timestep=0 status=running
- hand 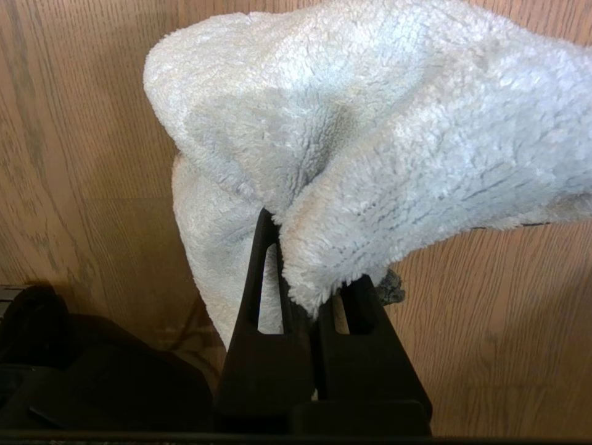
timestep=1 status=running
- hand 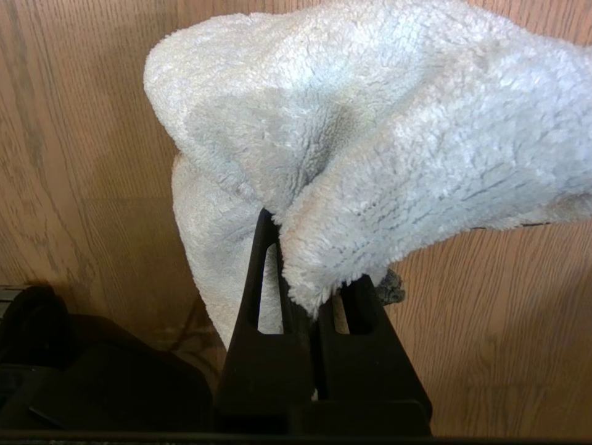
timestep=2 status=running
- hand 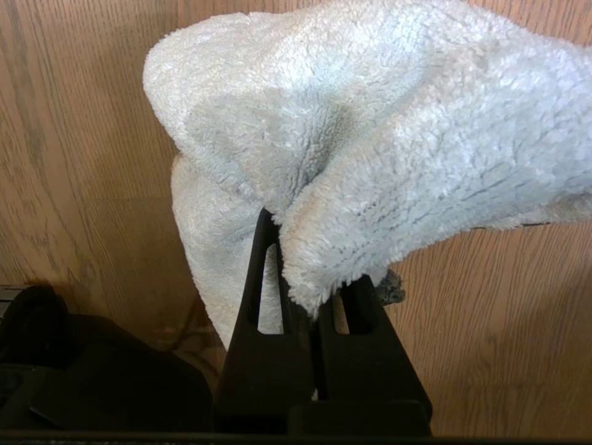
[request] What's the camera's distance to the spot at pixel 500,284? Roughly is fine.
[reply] The spot at pixel 500,284 lies at roughly 537 mm from the camera.
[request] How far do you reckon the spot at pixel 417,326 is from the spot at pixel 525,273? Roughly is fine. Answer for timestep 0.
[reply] Taking depth into account, the spot at pixel 417,326 and the spot at pixel 525,273 are 154 mm apart.
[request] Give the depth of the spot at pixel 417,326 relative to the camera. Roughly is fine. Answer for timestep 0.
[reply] The spot at pixel 417,326 has a depth from the camera of 560 mm.
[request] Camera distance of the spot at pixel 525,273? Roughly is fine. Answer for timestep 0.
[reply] The spot at pixel 525,273 is at a depth of 529 mm.
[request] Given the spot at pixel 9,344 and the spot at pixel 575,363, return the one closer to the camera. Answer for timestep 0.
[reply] In the depth comparison of the spot at pixel 9,344 and the spot at pixel 575,363, the closer one is the spot at pixel 9,344.
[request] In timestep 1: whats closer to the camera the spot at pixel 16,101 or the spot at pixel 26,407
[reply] From the camera's viewpoint, the closer of the spot at pixel 16,101 and the spot at pixel 26,407 is the spot at pixel 26,407.
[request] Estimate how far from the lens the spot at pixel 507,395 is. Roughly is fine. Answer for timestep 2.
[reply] The distance from the camera to the spot at pixel 507,395 comes out to 609 mm.
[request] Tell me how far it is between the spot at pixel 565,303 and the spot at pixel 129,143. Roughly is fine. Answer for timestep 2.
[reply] The 3D distance between the spot at pixel 565,303 and the spot at pixel 129,143 comes to 589 mm.
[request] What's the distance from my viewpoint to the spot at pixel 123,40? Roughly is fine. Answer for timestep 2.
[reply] The depth of the spot at pixel 123,40 is 392 mm.
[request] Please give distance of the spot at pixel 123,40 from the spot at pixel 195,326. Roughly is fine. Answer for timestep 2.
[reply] The direct distance between the spot at pixel 123,40 and the spot at pixel 195,326 works out to 361 mm.
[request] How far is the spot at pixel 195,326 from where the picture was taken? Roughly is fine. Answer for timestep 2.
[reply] In camera coordinates, the spot at pixel 195,326 has a depth of 536 mm.
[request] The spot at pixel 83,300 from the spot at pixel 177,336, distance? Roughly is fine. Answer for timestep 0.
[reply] Measured point to point, the spot at pixel 83,300 and the spot at pixel 177,336 are 134 mm apart.
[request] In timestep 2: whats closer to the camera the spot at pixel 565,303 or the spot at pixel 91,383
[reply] The nearer to the camera, of the spot at pixel 565,303 and the spot at pixel 91,383, is the spot at pixel 91,383.
